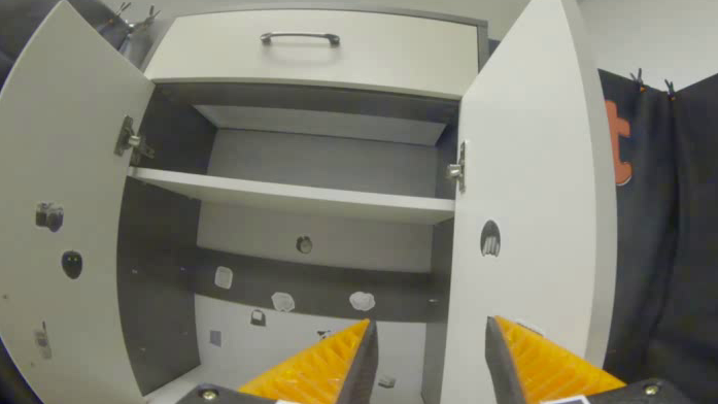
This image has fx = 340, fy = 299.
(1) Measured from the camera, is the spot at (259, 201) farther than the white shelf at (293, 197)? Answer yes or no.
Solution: yes
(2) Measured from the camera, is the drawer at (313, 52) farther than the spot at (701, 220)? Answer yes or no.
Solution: no
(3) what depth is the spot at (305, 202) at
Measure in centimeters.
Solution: 44.2 centimeters
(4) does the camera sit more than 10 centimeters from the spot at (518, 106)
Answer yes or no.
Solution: yes
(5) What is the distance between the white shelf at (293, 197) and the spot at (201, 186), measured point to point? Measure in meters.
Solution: 0.130 meters
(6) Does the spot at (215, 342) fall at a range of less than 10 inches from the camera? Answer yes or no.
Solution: no
